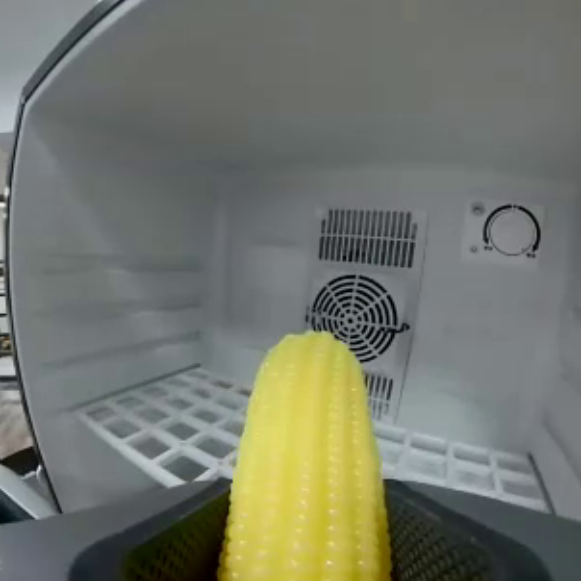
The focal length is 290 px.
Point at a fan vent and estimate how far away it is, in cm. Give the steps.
Pixel: (356, 308)
Edges: (322, 289), (394, 338)
Size in the image = sqrt((394 - 322)**2 + (338 - 289)**2) = 87 px
Real size ~ 7.9 cm
Distance from the camera = focal length * real size / size in the image = 290 * 7.9 / 87 = 26.3 cm
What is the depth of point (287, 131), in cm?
19.0
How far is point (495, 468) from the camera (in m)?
0.188
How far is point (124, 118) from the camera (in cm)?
15.5
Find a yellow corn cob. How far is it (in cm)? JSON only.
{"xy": [304, 568], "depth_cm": 6.2}
